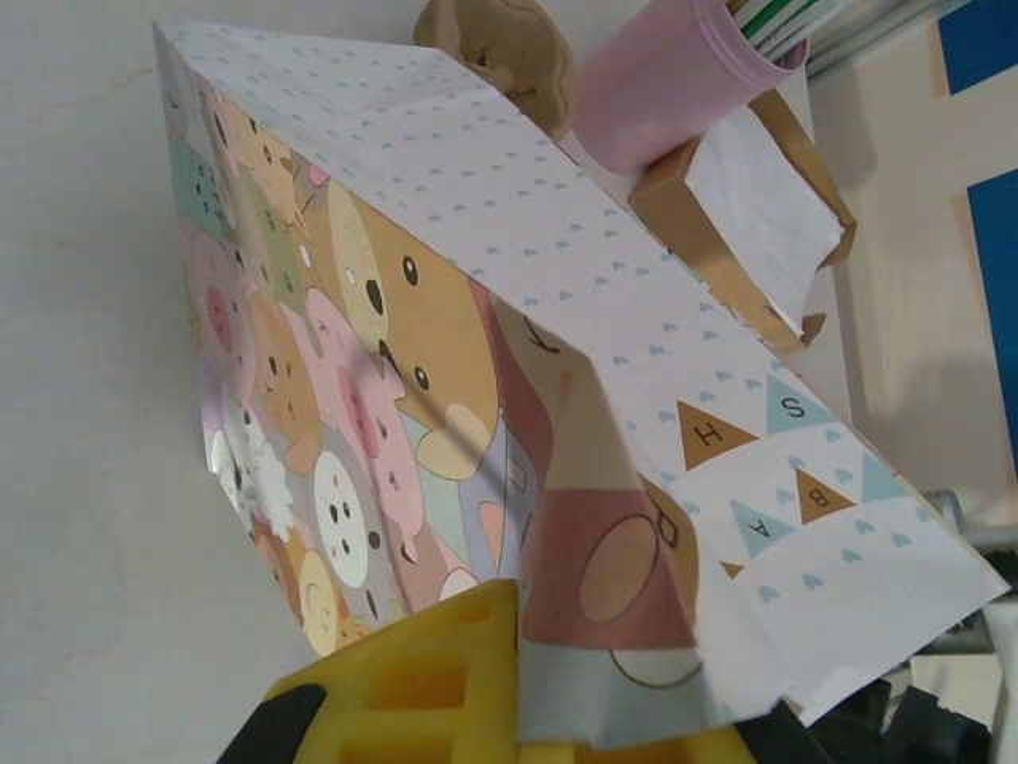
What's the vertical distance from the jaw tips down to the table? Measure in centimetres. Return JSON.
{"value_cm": 27.6}
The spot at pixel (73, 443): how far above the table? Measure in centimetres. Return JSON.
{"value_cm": 0.0}
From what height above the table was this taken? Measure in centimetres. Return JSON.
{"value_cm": 36.0}
